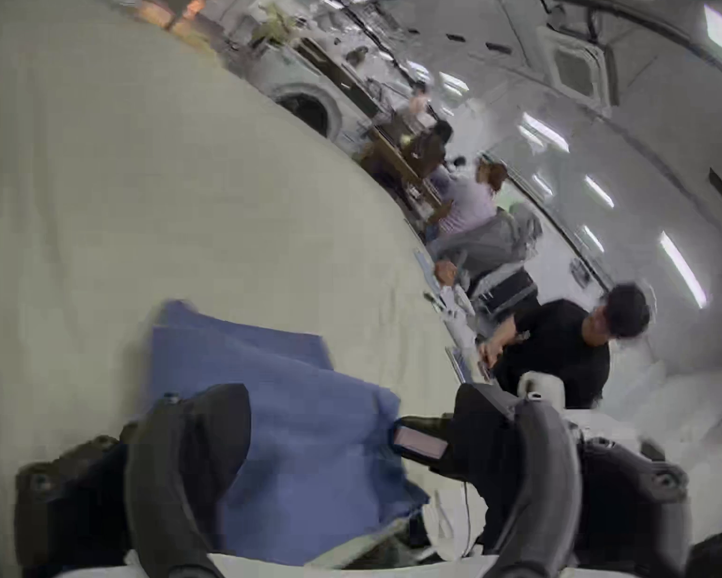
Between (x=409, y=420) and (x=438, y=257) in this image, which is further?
(x=438, y=257)

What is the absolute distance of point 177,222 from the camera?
20.3 cm

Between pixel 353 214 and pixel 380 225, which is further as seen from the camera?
pixel 380 225

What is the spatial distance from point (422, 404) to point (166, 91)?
0.644 meters

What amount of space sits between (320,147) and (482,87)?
742.3 centimetres

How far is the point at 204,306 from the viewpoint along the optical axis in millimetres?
189

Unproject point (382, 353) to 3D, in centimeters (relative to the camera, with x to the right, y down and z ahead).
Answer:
(3.0, 9.1, 37.1)

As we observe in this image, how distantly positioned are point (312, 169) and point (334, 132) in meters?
0.826

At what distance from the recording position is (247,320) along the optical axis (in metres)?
0.219

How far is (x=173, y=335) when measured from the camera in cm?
14.7

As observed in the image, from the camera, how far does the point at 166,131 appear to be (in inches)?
9.41

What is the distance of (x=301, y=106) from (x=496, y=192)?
4.199ft

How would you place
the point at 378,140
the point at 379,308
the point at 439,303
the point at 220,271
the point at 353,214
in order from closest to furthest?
the point at 220,271, the point at 379,308, the point at 353,214, the point at 439,303, the point at 378,140

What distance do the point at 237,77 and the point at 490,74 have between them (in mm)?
7743

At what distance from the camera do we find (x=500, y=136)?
5.754 meters

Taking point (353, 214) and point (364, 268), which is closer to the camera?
point (364, 268)

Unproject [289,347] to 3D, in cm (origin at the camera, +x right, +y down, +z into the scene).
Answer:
(-6.6, 5.5, 23.9)

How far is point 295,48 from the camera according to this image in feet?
2.709

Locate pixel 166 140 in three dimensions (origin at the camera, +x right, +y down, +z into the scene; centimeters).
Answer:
(-23.7, -17.6, 23.3)

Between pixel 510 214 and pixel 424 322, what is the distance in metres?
0.983

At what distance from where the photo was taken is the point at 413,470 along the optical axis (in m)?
0.282

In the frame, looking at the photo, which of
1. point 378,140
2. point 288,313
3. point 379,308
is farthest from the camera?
point 378,140

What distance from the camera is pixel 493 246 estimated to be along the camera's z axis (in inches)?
51.21
